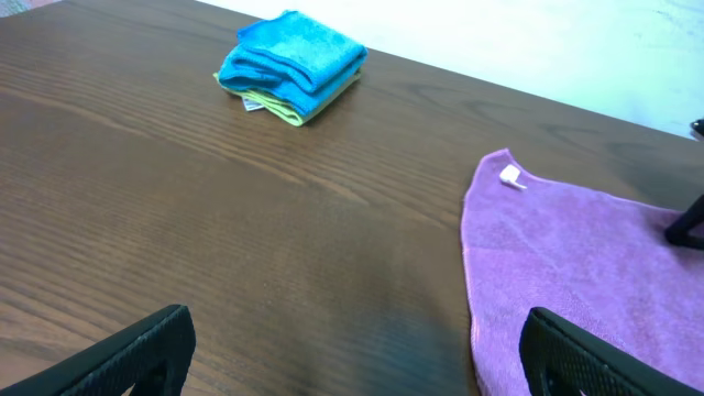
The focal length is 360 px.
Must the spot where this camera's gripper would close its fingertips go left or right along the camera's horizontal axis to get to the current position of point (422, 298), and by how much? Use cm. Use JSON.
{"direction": "right", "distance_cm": 5.1}

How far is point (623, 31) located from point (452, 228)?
427mm

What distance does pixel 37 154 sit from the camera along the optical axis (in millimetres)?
297

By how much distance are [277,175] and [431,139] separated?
0.190 m

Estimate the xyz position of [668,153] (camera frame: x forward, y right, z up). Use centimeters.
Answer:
(50.1, 44.5, 6.4)

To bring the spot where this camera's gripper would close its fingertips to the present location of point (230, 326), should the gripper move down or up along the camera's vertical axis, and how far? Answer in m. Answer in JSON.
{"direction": "down", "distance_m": 0.047}

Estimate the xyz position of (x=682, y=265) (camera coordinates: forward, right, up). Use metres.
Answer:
(0.339, 0.314, -0.064)

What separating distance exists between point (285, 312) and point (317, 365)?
1.59 inches

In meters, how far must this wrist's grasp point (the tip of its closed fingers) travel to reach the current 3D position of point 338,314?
0.155

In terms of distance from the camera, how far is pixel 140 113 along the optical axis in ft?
1.177

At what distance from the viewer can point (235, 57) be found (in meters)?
0.344

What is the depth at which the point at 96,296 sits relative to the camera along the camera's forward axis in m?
0.222

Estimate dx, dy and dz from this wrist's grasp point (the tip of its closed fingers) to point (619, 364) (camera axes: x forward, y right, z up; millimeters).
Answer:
(-31, 49, 4)

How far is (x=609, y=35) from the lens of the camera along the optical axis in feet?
1.646

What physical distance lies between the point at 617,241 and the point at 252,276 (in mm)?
345

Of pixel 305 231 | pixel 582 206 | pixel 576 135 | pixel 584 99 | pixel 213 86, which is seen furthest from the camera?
pixel 584 99

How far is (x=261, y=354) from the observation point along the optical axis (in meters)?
0.216

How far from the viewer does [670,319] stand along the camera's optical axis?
291 mm

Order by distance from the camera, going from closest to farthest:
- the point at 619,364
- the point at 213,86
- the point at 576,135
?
the point at 619,364 < the point at 213,86 < the point at 576,135

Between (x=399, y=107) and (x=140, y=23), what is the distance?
385 mm

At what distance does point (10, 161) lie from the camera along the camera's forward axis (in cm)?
28.6

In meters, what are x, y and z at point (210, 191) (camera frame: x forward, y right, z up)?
(0.301, -0.122, 0.006)

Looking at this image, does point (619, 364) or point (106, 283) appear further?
point (106, 283)

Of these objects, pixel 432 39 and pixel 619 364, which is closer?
pixel 619 364

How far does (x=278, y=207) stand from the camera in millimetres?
303

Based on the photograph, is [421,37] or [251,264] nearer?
[251,264]
